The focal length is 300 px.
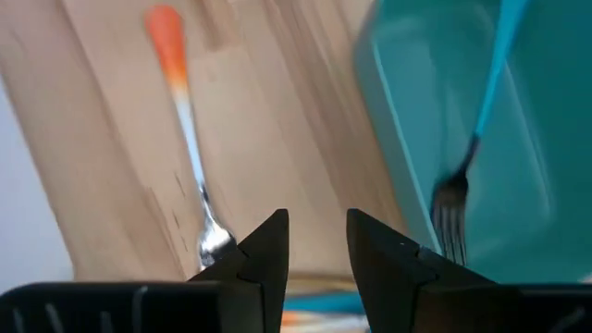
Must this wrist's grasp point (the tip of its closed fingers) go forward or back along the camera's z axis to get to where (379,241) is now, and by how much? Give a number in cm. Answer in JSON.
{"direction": "back", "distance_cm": 3.0}

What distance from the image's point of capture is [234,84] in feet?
0.634

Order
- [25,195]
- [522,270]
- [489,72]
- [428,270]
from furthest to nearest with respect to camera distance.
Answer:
[489,72] → [522,270] → [25,195] → [428,270]

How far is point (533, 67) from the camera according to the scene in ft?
0.689

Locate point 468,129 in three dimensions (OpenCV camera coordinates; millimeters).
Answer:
(126, -28, 216)

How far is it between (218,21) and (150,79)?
0.187 ft

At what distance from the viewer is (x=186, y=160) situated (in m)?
0.187

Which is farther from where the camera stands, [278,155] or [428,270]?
[278,155]

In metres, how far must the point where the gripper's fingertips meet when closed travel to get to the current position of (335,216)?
0.095

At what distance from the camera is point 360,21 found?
20.9 centimetres

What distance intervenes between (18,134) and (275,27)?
0.166 m

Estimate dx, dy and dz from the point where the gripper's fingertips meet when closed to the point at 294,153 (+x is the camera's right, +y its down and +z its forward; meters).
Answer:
(-0.010, -0.029, 0.089)

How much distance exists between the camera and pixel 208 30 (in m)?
0.191

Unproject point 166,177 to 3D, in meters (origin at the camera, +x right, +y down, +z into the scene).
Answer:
(-0.079, 0.005, 0.185)

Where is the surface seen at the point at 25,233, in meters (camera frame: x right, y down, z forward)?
(-0.154, 0.037, 0.171)

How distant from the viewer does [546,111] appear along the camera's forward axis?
21.3cm

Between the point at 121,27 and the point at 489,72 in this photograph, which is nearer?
the point at 121,27

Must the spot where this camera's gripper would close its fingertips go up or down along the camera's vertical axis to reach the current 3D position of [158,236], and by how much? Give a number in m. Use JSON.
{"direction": "down", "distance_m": 0.023}

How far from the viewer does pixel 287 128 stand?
19.8 centimetres

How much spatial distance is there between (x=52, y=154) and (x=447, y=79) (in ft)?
0.856

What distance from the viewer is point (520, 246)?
0.215 meters

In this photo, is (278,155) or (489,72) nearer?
(278,155)

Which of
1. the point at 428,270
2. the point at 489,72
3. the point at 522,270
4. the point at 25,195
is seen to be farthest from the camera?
the point at 489,72

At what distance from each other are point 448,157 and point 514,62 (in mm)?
87

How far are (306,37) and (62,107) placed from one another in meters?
0.157

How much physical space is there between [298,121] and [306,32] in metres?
0.061

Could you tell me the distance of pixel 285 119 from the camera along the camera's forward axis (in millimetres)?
198
